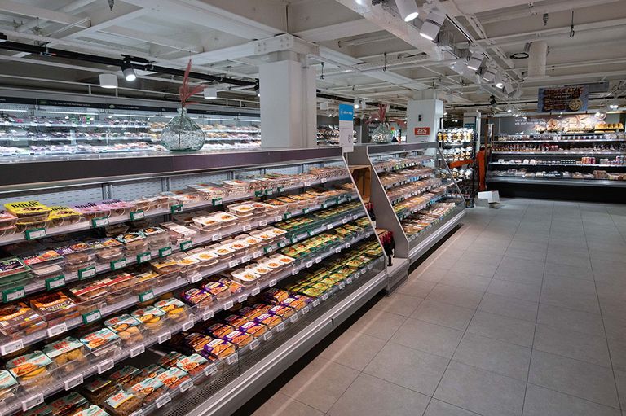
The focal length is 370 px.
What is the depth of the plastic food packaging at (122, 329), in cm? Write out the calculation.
Endpoints: (115, 316), (139, 341)
True span: about 21.3 cm
Apparent span = sqrt((139 - 115)^2 + (341 - 316)^2) = 35 px
Distance = focal length * true span / apparent span = 370 * 21.3 / 35 = 225.2 cm
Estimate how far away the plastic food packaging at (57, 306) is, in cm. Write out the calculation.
Endpoints: (29, 300), (79, 314)
True span: about 28.4 cm
Apparent span = sqrt((79 - 29)^2 + (314 - 300)^2) = 52 px
Distance = focal length * true span / apparent span = 370 * 28.4 / 52 = 202.1 cm
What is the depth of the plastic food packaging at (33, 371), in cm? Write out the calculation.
Endpoints: (6, 366), (54, 366)
True span: about 24.7 cm
Apparent span = 54 - 6 = 48 px
Distance = focal length * true span / apparent span = 370 * 24.7 / 48 = 190.4 cm
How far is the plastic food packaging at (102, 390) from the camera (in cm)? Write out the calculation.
Endpoints: (88, 400), (112, 380)
True span: about 18.4 cm
Apparent span = sqrt((112 - 88)^2 + (400 - 380)^2) = 31 px
Distance = focal length * true span / apparent span = 370 * 18.4 / 31 = 219.6 cm
